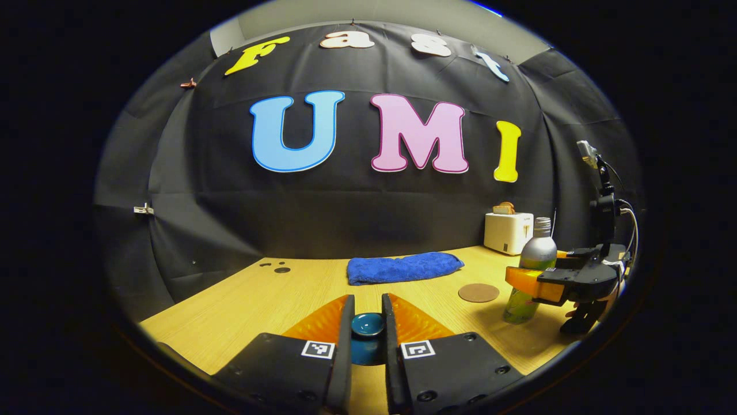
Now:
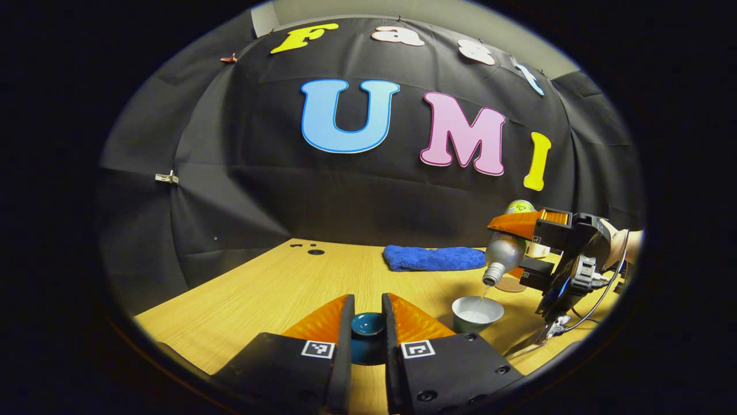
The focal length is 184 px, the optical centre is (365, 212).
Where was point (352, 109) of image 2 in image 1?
[298, 124]
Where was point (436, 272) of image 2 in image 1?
[397, 283]
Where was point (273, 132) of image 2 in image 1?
[230, 158]
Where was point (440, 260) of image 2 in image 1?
[402, 271]
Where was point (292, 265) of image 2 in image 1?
[260, 283]
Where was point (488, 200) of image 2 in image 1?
[455, 200]
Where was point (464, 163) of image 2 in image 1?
[421, 165]
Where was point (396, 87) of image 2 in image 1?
[341, 96]
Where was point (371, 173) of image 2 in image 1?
[324, 187]
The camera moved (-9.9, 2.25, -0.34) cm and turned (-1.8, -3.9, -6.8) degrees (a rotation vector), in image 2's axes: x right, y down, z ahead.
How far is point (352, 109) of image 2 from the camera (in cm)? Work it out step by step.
In image 1: (298, 124)
Lens distortion: too large to triangulate
Estimated depth ~ 51.4 cm
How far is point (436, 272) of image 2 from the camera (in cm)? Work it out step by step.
In image 1: (397, 283)
Lens distortion: too large to triangulate
Estimated depth ~ 43.5 cm
